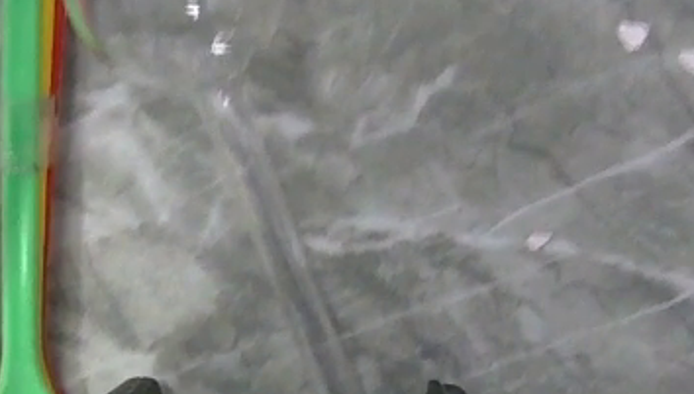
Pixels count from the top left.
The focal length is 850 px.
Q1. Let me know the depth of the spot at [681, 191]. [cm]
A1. 14.2 centimetres

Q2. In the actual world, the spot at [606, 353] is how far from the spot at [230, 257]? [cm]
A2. 6.7 centimetres

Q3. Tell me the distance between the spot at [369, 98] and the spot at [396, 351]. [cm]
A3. 4.4 centimetres

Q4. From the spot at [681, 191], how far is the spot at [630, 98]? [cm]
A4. 1.8 centimetres

